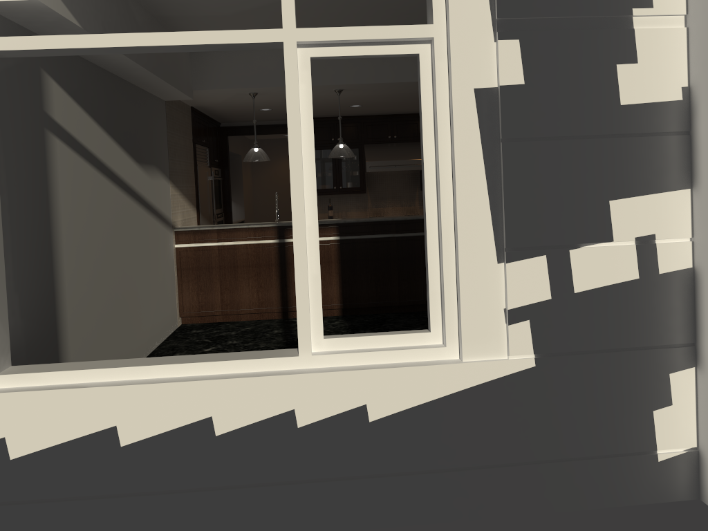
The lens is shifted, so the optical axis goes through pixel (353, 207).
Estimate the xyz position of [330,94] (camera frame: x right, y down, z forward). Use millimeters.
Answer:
(-289, -1375, 7399)

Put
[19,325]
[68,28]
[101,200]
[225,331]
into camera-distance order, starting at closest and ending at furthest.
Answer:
[19,325] < [68,28] < [101,200] < [225,331]

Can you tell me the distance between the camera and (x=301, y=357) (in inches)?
119

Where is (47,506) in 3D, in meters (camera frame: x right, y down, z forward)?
(-1.45, 1.41, 2.88)

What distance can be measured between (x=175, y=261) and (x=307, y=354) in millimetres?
4150

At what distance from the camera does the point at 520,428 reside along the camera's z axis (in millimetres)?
3025

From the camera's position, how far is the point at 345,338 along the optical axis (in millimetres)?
3086

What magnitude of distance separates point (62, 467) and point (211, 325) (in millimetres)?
3893

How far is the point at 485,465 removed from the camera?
303 centimetres

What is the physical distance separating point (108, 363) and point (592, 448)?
2454 mm

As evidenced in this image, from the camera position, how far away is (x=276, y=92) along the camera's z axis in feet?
23.3

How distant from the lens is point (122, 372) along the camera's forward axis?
2.96 meters

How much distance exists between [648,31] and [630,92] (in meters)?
0.31

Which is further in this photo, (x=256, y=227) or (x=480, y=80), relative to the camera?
(x=256, y=227)

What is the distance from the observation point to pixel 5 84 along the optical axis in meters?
3.33

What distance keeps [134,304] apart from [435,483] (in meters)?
3.30

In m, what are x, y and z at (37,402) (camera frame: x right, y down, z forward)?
(-1.48, 0.91, 2.86)

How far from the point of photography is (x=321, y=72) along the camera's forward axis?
6.70 metres

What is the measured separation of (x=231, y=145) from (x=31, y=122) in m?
7.29

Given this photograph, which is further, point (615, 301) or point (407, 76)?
point (407, 76)

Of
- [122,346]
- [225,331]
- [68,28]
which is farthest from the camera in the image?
[225,331]

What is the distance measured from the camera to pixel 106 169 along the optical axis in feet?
15.7

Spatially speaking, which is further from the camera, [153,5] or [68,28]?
[153,5]
